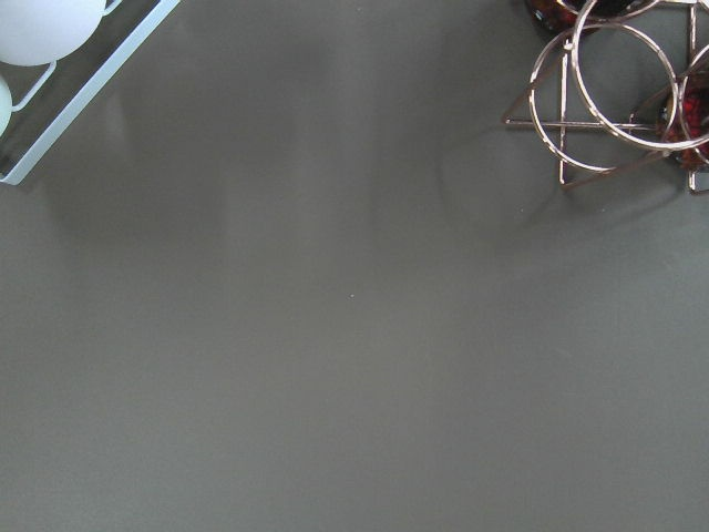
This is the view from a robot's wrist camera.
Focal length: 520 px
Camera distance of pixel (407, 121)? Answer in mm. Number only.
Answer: 353
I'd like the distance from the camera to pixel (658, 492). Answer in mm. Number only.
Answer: 354
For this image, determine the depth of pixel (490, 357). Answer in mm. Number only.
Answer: 353
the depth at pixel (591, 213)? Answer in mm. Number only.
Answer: 355
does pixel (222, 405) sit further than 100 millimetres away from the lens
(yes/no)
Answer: Yes
